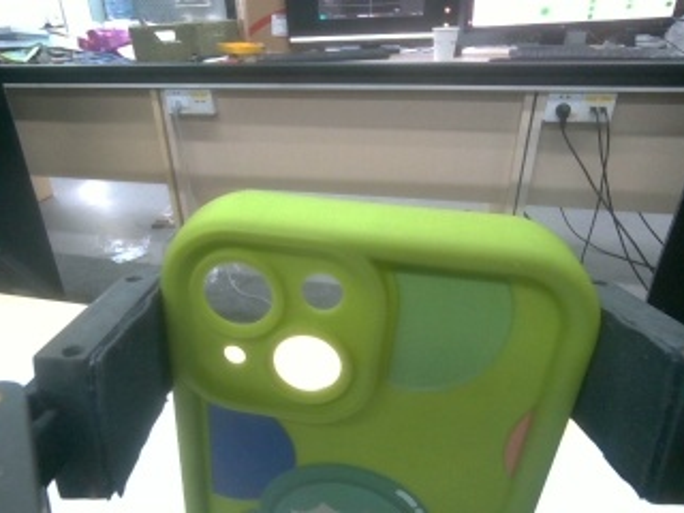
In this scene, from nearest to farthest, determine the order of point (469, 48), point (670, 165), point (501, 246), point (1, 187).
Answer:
point (501, 246) < point (1, 187) < point (670, 165) < point (469, 48)

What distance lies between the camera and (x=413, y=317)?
0.071m

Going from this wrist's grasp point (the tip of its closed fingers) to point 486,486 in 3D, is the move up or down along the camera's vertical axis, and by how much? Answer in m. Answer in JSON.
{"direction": "down", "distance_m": 0.031}

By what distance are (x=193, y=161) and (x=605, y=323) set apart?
5.613ft

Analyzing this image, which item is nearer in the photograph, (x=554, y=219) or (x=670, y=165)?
(x=670, y=165)

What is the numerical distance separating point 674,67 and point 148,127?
4.878 feet

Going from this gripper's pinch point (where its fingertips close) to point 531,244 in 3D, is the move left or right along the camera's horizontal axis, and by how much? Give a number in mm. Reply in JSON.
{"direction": "right", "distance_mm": 25}

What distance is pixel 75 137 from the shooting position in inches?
66.49

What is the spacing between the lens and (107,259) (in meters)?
1.831

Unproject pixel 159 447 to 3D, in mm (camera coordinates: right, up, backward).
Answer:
(-120, -126, -296)

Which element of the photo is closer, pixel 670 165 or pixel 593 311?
pixel 593 311

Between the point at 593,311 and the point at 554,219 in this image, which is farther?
the point at 554,219

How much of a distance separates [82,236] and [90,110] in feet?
2.131

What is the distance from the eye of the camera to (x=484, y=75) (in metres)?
0.973

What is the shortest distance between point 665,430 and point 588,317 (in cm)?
1.7

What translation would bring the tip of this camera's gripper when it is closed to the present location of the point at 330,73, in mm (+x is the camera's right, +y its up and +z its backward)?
(-31, 428, -951)

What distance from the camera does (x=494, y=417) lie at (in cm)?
7.6

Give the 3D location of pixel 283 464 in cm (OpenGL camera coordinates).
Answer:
(-1.1, -3.9, -8.5)

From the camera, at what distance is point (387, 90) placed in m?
1.396

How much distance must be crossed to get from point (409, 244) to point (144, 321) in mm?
43

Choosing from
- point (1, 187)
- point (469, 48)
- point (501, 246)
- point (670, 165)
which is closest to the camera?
point (501, 246)

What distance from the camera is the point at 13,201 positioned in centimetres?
122.9

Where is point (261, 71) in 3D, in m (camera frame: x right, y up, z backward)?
(-0.186, 0.426, -1.057)

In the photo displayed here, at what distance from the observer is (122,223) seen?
2130 mm

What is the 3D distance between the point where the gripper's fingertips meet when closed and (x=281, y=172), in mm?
1531

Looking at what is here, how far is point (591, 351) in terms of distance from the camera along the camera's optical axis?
74mm

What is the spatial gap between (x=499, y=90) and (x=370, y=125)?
1.238 feet
